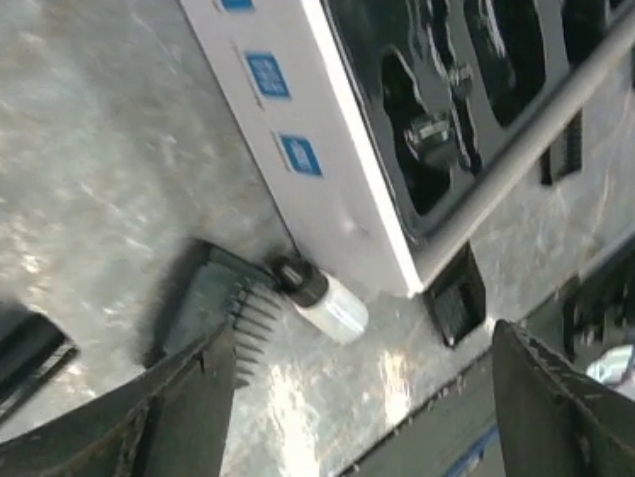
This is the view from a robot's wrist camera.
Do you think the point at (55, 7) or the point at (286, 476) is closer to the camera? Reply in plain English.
Checking the point at (55, 7) against the point at (286, 476), the one with less depth is the point at (55, 7).
